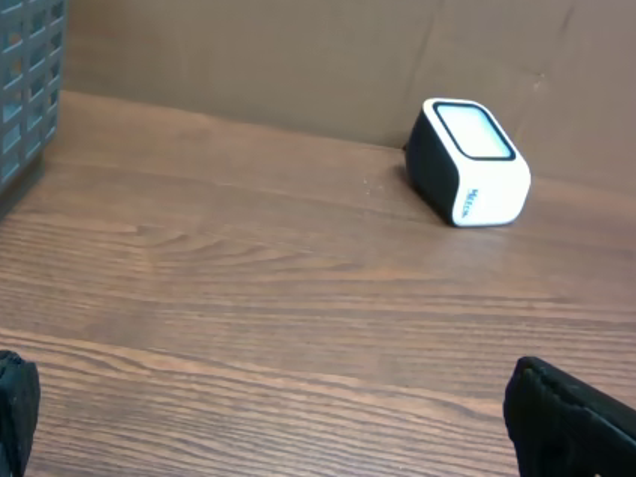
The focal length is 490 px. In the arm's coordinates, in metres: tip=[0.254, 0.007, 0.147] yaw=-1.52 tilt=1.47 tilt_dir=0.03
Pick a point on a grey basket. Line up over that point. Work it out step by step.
Grey basket: pixel (26, 17)
Going straight down, the gripper lands: below the picture
Gap right in the picture: about -0.151 m
Gap up in the picture: about 0.264 m
Picture right, in the arm's axes = (cos(yaw), sin(yaw)) = (cos(-1.52), sin(-1.52)) = (0.051, -0.999)
Picture up, in the arm's axes = (-sin(yaw), cos(yaw)) = (0.999, 0.051)
Move = gap right * picture right + gap up * picture up = -0.151 * (0.051, -0.999) + 0.264 * (0.999, 0.051) = (0.256, 0.164) m
Target = tip + move = (0.254, 0.007) + (0.256, 0.164) = (0.510, 0.171) m
Distance to move = sqrt(0.256^2 + 0.164^2) = 0.304 m
Lined up to begin with (within 0.02 m)? 0.304 >= 0.02, so no
